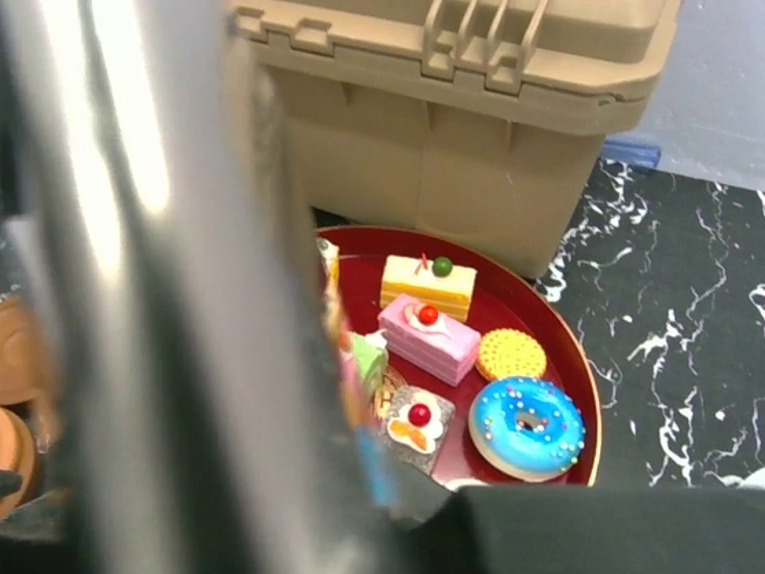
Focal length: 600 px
**Question:** If you stood in front of the camera looking at it, would the blue doughnut be on your right? Return JSON.
**Answer:** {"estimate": "no"}

**Question:** The blue doughnut sits toward which compass direction, east or west, if this photo was taken with the camera level and looking south? Return JSON.
**Answer:** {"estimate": "west"}

